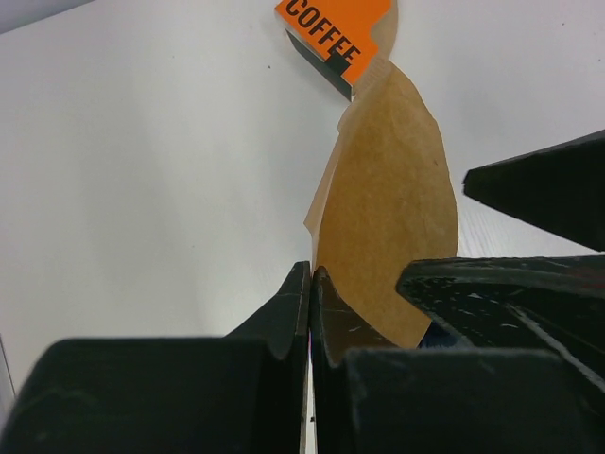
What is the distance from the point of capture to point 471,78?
0.44m

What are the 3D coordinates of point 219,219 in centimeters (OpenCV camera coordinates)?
(-10.7, -0.9, 45.3)

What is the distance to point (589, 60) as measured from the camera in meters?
0.43

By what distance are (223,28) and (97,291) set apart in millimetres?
367

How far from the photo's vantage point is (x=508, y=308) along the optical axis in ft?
0.33

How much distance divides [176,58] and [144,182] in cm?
16.2

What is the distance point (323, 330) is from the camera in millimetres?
82

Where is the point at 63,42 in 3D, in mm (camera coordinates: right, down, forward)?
(-318, -242, 476)

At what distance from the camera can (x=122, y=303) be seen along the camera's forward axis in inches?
18.02

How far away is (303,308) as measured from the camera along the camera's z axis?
3.81 inches

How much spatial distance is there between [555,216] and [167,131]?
0.43 m

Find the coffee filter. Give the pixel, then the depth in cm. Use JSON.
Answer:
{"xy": [388, 207], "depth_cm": 15.1}

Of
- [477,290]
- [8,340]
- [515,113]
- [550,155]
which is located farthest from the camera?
[8,340]

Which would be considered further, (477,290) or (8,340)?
(8,340)

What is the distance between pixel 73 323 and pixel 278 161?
330 mm

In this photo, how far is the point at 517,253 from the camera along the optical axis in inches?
16.81

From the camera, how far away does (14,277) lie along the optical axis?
46.9cm

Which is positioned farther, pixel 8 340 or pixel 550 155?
pixel 8 340
